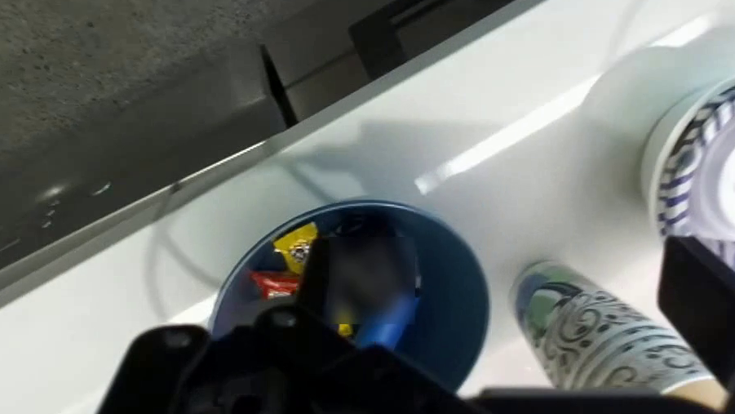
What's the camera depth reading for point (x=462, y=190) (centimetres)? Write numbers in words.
Forty-three centimetres.
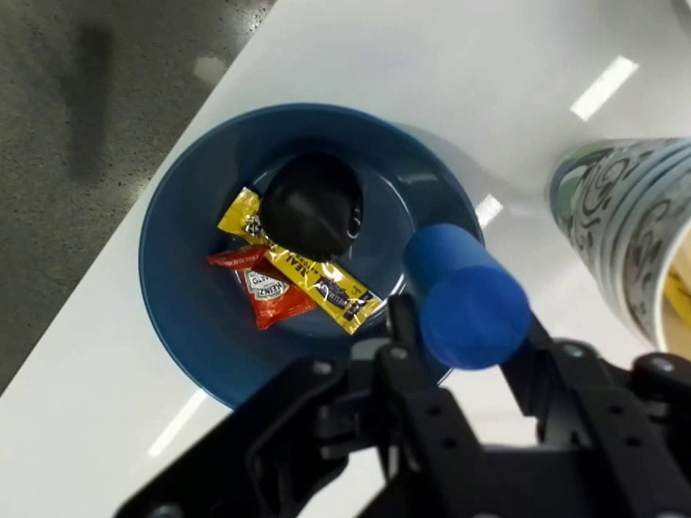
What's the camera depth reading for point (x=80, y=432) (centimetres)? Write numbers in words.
Thirty-nine centimetres.
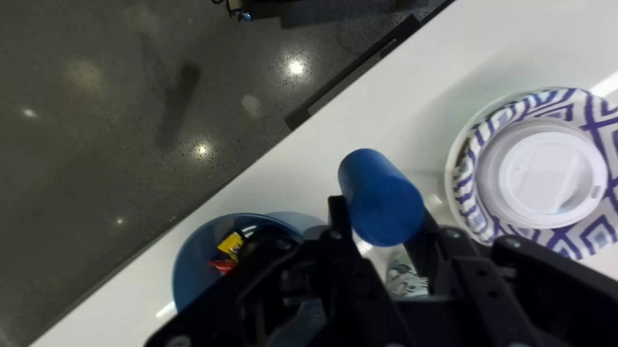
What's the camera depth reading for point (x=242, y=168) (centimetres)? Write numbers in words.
One hundred thirty-four centimetres.
